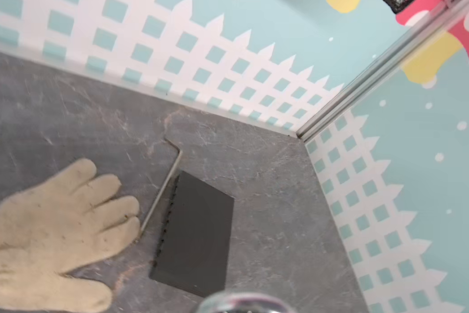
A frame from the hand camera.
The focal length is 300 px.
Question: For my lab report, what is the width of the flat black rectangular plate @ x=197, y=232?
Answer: I'd put it at 10.3 centimeters.

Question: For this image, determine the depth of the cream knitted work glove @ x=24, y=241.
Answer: It's roughly 31.4 centimeters from the lens.

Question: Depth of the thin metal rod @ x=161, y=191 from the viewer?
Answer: Roughly 44.8 centimeters.

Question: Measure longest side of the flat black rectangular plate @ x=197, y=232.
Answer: About 16.0 centimeters, I think.

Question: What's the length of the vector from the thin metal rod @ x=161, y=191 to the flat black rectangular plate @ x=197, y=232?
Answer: Somewhere around 8.0 centimeters.

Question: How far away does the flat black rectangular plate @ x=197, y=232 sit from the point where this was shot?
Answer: 42.8 centimeters.

